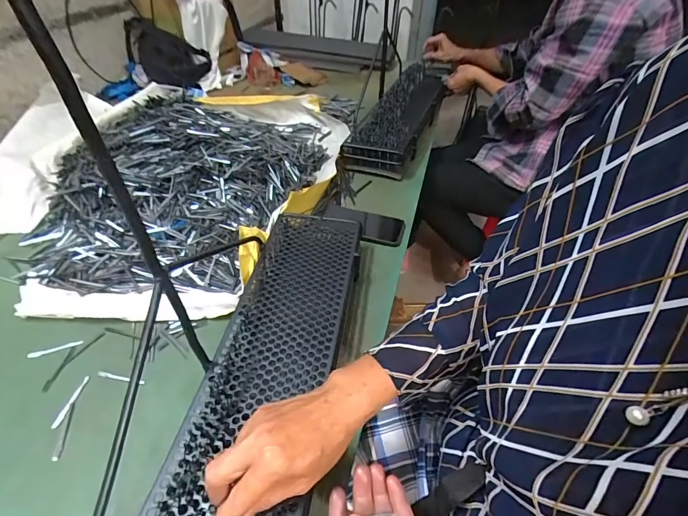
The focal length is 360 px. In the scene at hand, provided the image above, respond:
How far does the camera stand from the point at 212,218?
0.702 m

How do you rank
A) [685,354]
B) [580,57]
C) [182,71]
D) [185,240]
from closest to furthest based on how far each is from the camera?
[685,354]
[185,240]
[580,57]
[182,71]

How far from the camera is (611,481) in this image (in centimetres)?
19.9

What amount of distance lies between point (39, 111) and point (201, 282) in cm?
77.6

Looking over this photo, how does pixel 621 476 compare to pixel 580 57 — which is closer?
pixel 621 476

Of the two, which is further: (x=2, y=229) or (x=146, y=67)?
(x=146, y=67)

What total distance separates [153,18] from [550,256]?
5.058 ft

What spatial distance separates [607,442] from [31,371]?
656 millimetres

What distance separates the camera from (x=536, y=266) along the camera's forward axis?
290 millimetres

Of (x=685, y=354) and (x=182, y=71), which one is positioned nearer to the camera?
(x=685, y=354)

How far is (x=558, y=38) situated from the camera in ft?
2.487

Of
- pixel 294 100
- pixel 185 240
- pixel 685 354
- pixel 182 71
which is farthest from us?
pixel 182 71

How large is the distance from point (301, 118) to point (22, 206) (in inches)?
26.85

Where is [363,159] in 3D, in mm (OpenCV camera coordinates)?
(45, -234, 863)

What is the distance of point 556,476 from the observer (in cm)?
23.0

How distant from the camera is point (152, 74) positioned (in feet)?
4.119

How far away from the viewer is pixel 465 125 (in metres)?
1.979

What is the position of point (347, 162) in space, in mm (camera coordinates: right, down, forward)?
(9, -228, 868)

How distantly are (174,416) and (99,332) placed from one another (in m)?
0.196

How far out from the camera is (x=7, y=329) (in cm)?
54.5

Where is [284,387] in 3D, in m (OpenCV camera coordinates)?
(-0.067, 0.146, 0.406)

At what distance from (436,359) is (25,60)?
130.3 centimetres

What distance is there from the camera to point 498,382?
0.308m
